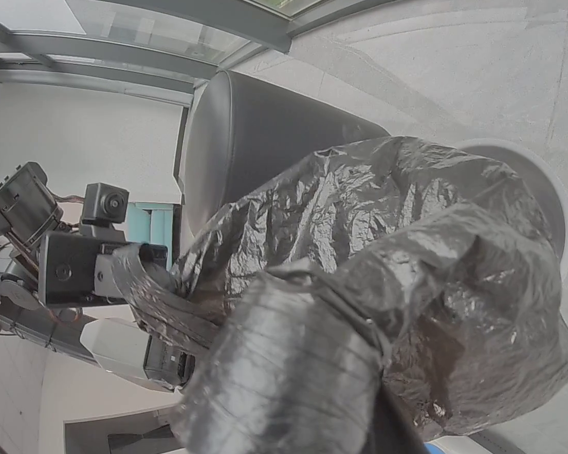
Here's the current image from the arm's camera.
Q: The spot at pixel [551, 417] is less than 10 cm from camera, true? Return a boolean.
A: False
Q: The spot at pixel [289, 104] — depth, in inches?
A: 16.3 in from the camera.
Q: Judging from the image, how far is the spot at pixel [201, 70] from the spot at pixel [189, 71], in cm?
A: Estimated: 11.1 cm.
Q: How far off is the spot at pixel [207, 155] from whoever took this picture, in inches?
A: Maybe 16.6 in.
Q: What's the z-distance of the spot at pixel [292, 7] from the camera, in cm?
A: It's roughly 96.4 cm from the lens.
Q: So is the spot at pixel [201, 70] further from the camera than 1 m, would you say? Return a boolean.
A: True
